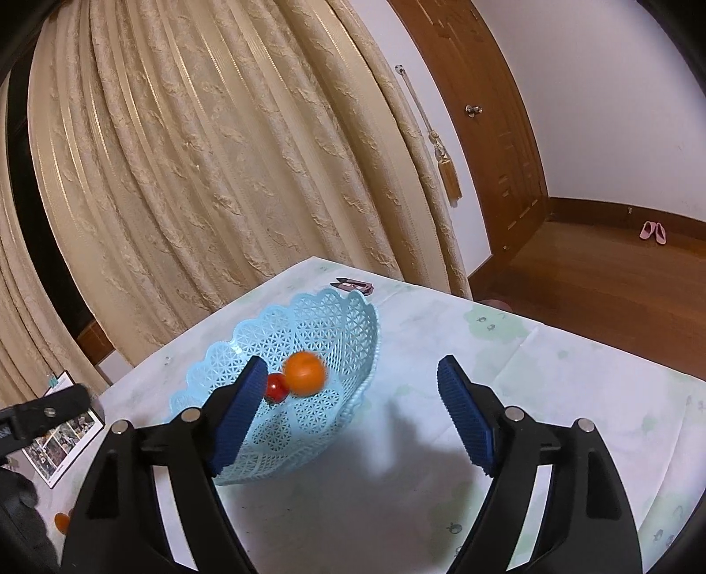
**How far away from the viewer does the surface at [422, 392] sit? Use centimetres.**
18.6

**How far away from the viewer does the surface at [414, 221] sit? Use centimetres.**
87.5

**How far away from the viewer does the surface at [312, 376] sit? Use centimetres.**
21.9

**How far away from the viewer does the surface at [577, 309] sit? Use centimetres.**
97.6

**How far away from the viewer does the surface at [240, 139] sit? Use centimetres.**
67.4

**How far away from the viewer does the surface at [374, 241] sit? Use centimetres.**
86.7

